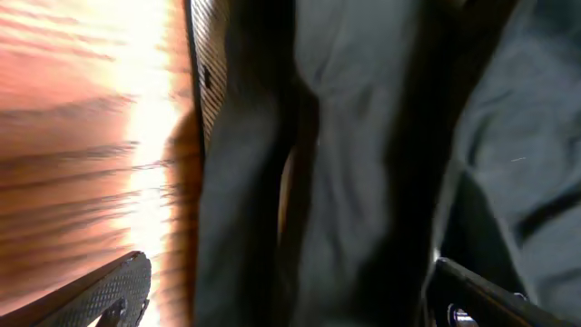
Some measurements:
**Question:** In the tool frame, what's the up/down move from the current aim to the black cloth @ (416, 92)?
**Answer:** up 3.6 centimeters

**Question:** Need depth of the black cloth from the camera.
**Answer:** 16.5 centimeters

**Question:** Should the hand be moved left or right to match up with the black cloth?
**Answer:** right

